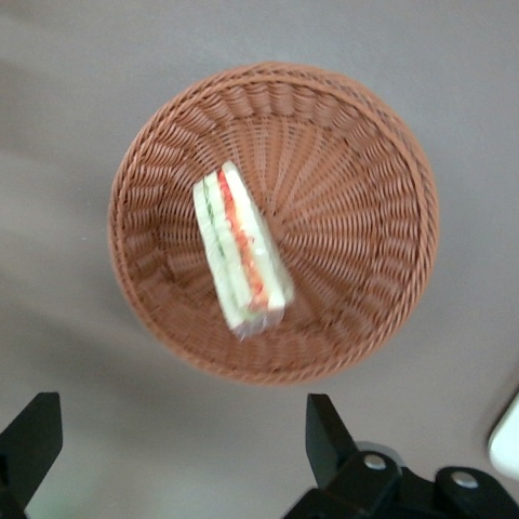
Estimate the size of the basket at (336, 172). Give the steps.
True size ≈ 28.8 cm
Edge pixels: (109, 223), (437, 223)
Size in pixels = 437 - 109 = 328 px
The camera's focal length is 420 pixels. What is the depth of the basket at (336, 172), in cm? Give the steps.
Depth = focal length * true size / size in pixels = 420 * 28.8 / 328 = 36.9 cm
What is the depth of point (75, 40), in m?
0.398
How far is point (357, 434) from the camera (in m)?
0.483
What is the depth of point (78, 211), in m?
0.443
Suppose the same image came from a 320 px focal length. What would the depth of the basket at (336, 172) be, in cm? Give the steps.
Depth = focal length * true size / size in pixels = 320 * 28.8 / 328 = 28.1 cm
